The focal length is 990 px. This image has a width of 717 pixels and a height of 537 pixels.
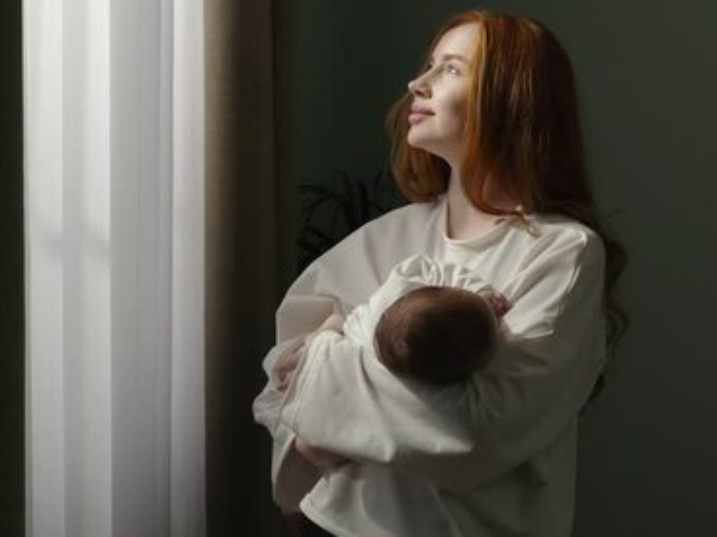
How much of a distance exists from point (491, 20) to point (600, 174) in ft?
4.18

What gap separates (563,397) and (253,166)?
36.7 inches

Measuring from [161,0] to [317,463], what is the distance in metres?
0.96

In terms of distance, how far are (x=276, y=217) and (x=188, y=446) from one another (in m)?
0.52

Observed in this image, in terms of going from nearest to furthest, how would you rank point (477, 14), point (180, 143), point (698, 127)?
point (477, 14) → point (180, 143) → point (698, 127)

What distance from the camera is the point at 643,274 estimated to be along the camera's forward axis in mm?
2537

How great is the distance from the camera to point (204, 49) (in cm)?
197

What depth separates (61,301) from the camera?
1605mm

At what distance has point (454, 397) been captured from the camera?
1.15m

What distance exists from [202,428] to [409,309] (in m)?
0.96

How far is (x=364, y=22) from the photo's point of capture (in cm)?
285

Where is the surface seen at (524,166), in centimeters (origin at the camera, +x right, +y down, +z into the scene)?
(22, -13, 134)

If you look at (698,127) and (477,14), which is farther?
(698,127)

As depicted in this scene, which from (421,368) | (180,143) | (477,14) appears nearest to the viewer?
(421,368)

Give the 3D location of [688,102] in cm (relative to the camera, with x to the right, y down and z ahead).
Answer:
(80, -40, 250)

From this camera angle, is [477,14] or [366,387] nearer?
[366,387]

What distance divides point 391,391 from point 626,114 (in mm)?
1608

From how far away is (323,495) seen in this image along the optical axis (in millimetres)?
1296

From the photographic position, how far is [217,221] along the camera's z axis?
195cm

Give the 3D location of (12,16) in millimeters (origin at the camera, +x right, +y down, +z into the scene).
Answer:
(-489, -358, 1368)

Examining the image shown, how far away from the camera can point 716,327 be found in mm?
2470

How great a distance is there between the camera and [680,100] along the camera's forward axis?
2503 millimetres

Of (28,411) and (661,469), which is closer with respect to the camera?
(28,411)
